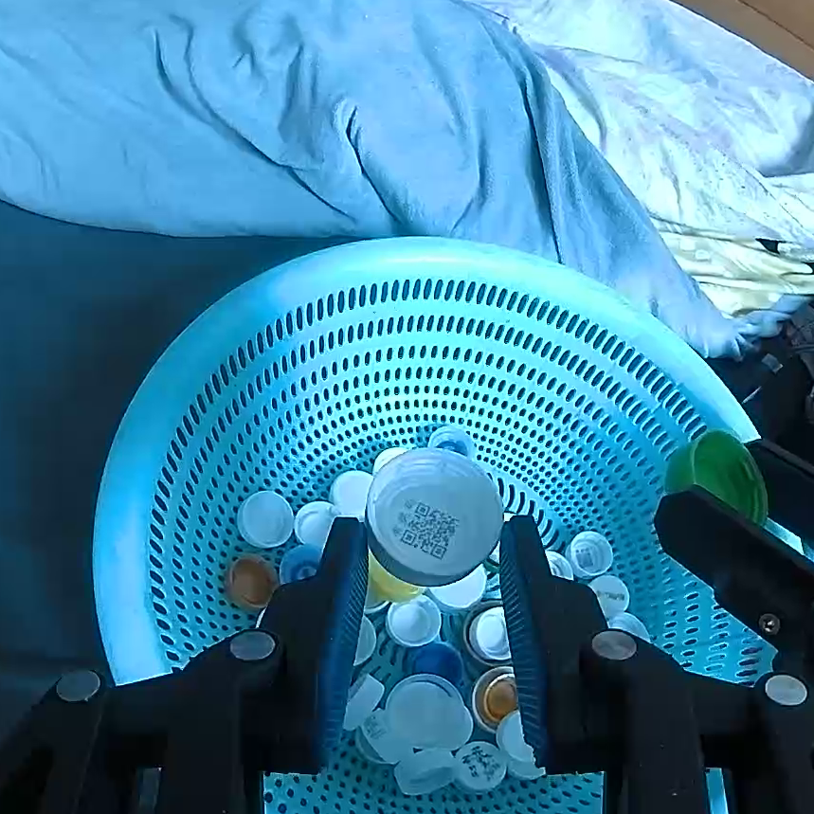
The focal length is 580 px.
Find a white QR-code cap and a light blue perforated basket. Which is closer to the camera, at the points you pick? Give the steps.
White QR-code cap: at (433, 508), depth ≈ 12.3 cm
Light blue perforated basket: at (343, 353), depth ≈ 34.7 cm
Depths: 12.3 < 34.7
Closer to the camera: white QR-code cap
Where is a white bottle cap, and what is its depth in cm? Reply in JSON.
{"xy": [412, 624], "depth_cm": 30.8}
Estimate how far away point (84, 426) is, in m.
0.34
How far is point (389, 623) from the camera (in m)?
0.30
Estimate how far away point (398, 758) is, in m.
0.25
